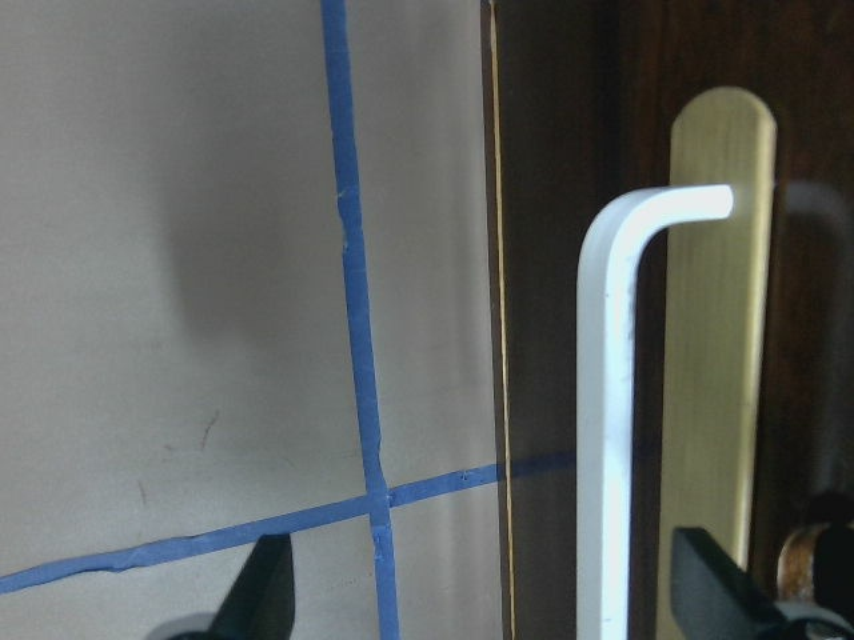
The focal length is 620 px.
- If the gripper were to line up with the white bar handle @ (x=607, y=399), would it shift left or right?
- Right
